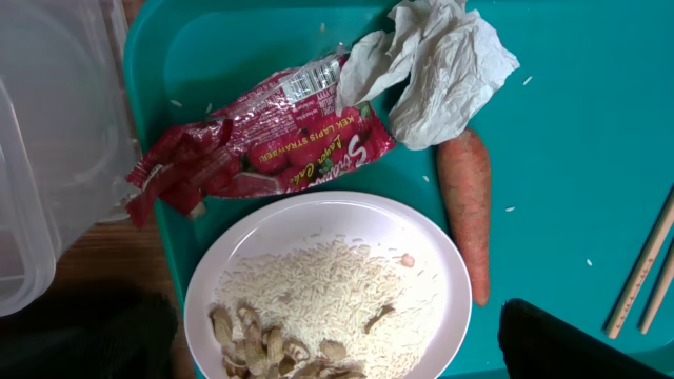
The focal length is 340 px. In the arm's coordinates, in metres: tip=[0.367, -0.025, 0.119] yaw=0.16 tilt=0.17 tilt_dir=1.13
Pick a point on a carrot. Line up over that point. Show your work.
Carrot: at (461, 152)
Spot straight below the gripper: (318, 195)
Gap right in the image ≈ 0.080 m
Gap up in the image ≈ 0.024 m
Image right, in the arm's axes = (cos(yaw), sin(yaw)) = (cos(0.16), sin(0.16)) = (0.987, 0.159)
Image up, in the arm's axes = (-sin(yaw), cos(yaw)) = (-0.159, 0.987)
Move = gap right · image right + gap up · image up = 0.080 · (0.987, 0.159) + 0.024 · (-0.159, 0.987) = (0.075, 0.036) m
Target = tip + move = (0.367, -0.025) + (0.075, 0.036) = (0.442, 0.011) m
Distance to move = √(0.075² + 0.036²) = 0.083 m
Lined up before moving (within 0.02 m)? 0.083 ≥ 0.02, so no
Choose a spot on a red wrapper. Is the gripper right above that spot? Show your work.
Red wrapper: at (275, 145)
Spot straight below the gripper: (318, 195)
Gap right in the image ≈ -0.023 m
Gap up in the image ≈ 0.028 m
Image right, in the arm's axes = (cos(yaw), sin(yaw)) = (cos(0.16), sin(0.16)) = (0.987, 0.159)
Image up, in the arm's axes = (-sin(yaw), cos(yaw)) = (-0.159, 0.987)
Move = gap right · image right + gap up · image up = -0.023 · (0.987, 0.159) + 0.028 · (-0.159, 0.987) = (-0.027, 0.024) m
Target = tip + move = (0.367, -0.025) + (-0.027, 0.024) = (0.340, -0.001) m
Distance to move = √((-0.027)² + 0.024²) = 0.036 m
Lined up (within 0.02 m)? 0.036 ≥ 0.02, so no
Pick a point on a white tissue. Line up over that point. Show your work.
White tissue: at (443, 46)
Spot straight below the gripper: (318, 195)
Gap right in the image ≈ 0.051 m
Gap up in the image ≈ 0.075 m
Image right, in the arm's axes = (cos(yaw), sin(yaw)) = (cos(0.16), sin(0.16)) = (0.987, 0.159)
Image up, in the arm's axes = (-sin(yaw), cos(yaw)) = (-0.159, 0.987)
Move = gap right · image right + gap up · image up = 0.051 · (0.987, 0.159) + 0.075 · (-0.159, 0.987) = (0.038, 0.082) m
Target = tip + move = (0.367, -0.025) + (0.038, 0.082) = (0.405, 0.057) m
Distance to move = √(0.038² + 0.082²) = 0.090 m
Lined up before moving (within 0.02 m)? 0.090 ≥ 0.02, so no
